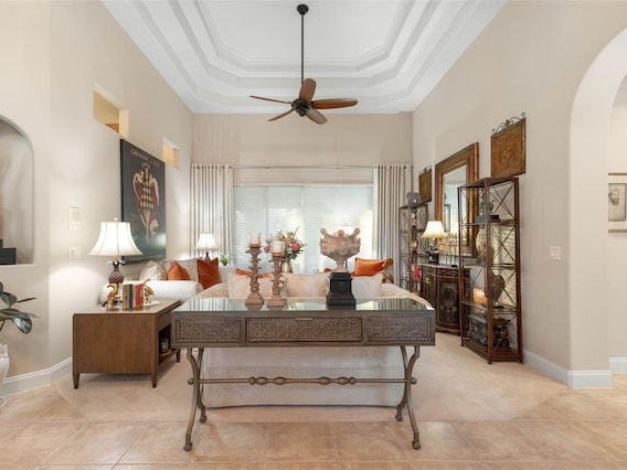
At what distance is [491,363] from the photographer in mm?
3513

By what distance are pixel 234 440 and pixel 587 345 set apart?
2871 mm

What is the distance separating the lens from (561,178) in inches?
121

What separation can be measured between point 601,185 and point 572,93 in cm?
80

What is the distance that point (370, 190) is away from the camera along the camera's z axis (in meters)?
7.05

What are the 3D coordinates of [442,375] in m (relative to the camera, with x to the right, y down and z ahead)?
(1.14, 1.26, 3.18)

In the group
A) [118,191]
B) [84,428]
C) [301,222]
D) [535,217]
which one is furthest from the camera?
[301,222]

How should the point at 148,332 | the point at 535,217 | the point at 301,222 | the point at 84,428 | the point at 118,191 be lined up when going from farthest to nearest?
the point at 301,222 > the point at 118,191 > the point at 535,217 > the point at 148,332 > the point at 84,428

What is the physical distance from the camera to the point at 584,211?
9.78 ft

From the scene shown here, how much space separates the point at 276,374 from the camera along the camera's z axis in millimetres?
2572

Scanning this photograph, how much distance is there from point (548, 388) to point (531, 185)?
1.81m

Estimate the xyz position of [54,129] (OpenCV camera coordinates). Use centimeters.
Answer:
(-225, -91, 295)

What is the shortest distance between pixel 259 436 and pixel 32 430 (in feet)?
4.80

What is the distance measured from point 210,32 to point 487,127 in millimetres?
3698

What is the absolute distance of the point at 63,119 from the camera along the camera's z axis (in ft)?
10.0

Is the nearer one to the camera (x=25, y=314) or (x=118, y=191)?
(x=25, y=314)

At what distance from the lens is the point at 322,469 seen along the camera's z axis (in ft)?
6.13

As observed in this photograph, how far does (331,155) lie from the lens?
22.9 ft

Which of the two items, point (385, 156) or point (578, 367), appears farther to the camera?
point (385, 156)

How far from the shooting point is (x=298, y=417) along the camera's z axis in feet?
7.89

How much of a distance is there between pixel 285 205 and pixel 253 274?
15.5ft

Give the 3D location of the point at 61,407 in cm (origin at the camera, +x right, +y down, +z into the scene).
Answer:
(-185, 126, 248)

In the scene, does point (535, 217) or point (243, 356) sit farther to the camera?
point (535, 217)
